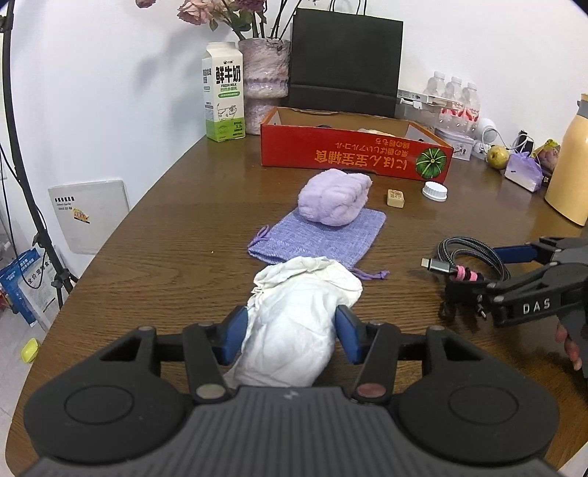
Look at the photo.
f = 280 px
Farther one, the black paper bag at column 344, row 61 or the small tan block at column 396, row 198? the black paper bag
What's the minimum gripper opening that fits around the folded lilac towel at column 334, row 196? No need to be exact. around 7 cm
Measure the flat purple drawstring bag at column 323, row 235 to the milk carton at column 223, row 97, straight line. No need to be exact. around 43 cm
what depth is the red cardboard box at column 353, row 150 at
No need to be exact. around 40 cm
